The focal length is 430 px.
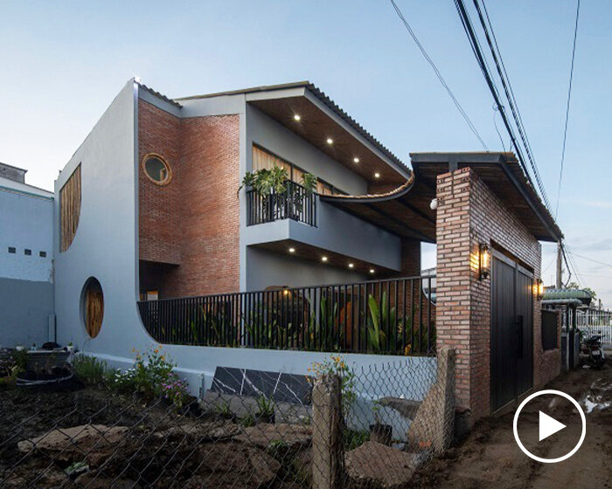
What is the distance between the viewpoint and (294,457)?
14.4ft

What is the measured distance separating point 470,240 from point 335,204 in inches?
297

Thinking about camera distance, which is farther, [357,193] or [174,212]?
[357,193]

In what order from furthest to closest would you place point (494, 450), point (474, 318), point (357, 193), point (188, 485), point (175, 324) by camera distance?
point (357, 193), point (175, 324), point (474, 318), point (494, 450), point (188, 485)

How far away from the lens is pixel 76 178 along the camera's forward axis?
16.6 metres

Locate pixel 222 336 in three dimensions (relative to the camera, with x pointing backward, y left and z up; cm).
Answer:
(-971, 190, -210)

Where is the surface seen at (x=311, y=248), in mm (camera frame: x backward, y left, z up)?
(-12664, -169, -117)

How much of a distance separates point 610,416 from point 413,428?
408 centimetres

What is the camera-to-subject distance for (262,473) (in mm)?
3854

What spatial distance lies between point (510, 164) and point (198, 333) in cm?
773

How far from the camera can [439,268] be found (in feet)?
20.2

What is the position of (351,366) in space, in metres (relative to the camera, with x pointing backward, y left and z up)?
(-6.86, -0.74, -1.96)

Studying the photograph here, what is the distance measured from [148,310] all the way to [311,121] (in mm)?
7652

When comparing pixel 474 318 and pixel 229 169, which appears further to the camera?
pixel 229 169

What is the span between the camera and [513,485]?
4039mm

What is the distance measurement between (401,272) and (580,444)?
12.1 meters

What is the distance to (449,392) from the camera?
5.19m

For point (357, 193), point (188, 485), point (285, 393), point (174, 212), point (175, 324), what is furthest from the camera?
point (357, 193)

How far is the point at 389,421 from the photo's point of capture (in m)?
5.95

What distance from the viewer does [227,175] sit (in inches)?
510

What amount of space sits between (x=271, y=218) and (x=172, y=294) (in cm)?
464

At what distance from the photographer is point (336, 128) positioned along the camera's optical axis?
46.1 ft

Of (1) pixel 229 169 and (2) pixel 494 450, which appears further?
(1) pixel 229 169
